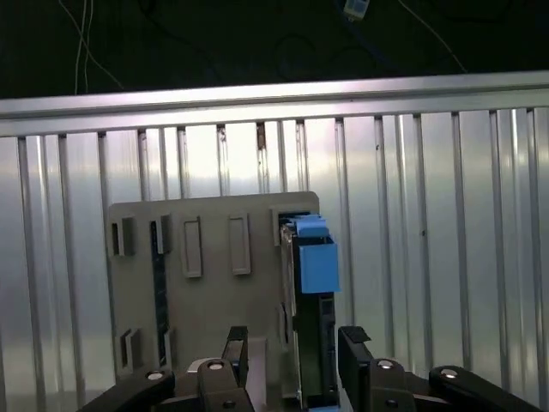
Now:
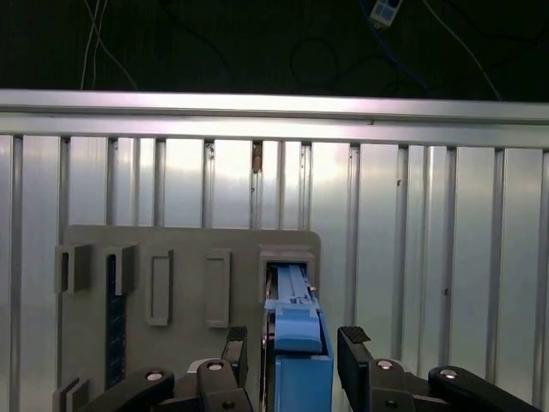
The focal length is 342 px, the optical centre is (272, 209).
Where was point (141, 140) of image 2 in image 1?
[165, 129]
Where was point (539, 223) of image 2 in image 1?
[491, 170]
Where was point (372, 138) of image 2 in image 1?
[352, 112]
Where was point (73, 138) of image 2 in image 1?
[108, 133]
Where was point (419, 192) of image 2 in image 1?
[394, 154]
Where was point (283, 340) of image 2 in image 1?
[303, 233]
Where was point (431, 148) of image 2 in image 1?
[400, 116]
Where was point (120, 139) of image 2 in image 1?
[147, 130]
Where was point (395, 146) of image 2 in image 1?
[371, 117]
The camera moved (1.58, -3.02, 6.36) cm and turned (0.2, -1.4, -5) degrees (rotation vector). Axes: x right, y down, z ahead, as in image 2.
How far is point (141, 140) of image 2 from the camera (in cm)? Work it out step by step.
In image 1: (165, 129)
Lens distortion: small
With the camera's turn undone = (165, 129) rotated by (-0.2, 1.4, 5) degrees = (181, 122)
Parallax in x = 181 − 141 = 40 px
Pixels from centre = 181 − 272 = -91 px
Depth = (focal length × move right − pixels from centre × move ahead) / parallax = (342 × 1.58 − (-91) × 6.36) / 40 = (540.36 − (-578.76)) / 40 = 1119.12 / 40 = 28.0 cm
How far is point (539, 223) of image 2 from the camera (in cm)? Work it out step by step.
In image 1: (491, 170)
Lens distortion: small
With the camera's turn undone = (491, 170) rotated by (-0.2, 1.4, 5) degrees = (505, 190)
Parallax in x = 505 − 539 = -34 px
Pixels from centre = 505 − 272 = 233 px
Depth = (focal length × move right − pixels from centre × move ahead) / parallax = (342 × 1.58 − 233 × 6.36) / (-34) = (540.36 − 1481.88) / (-34) = -941.52 / (-34) = 27.7 cm
